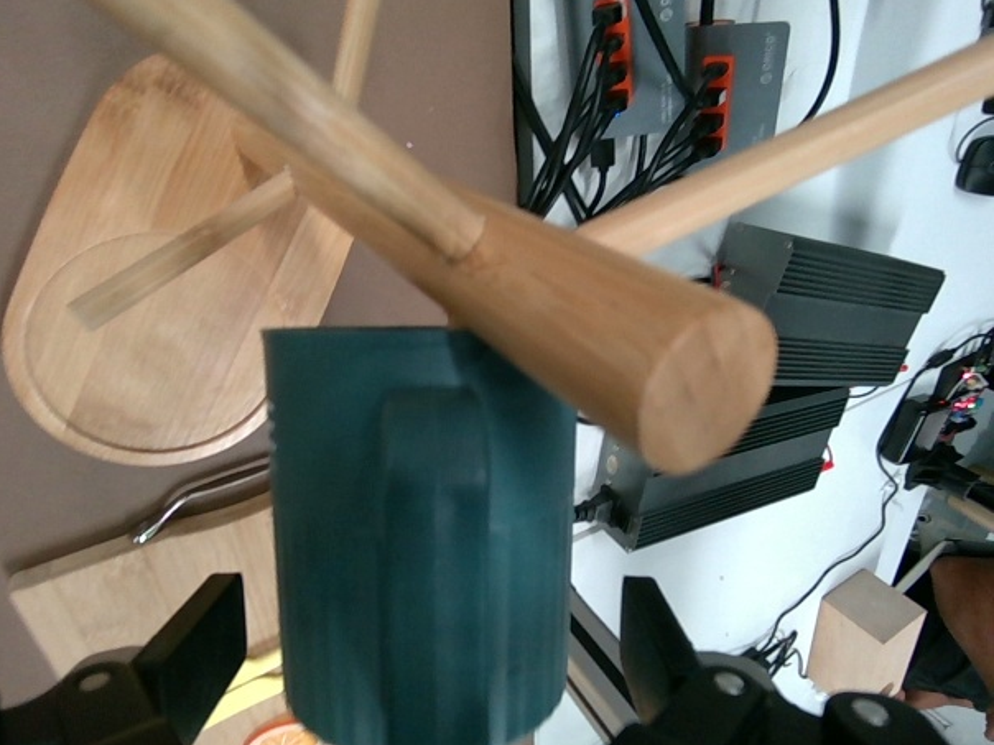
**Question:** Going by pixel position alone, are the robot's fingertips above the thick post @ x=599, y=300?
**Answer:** No.

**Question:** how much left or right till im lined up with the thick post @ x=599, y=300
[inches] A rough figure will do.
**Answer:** Approximately 1in right.

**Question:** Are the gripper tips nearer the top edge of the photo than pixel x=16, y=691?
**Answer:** Yes.

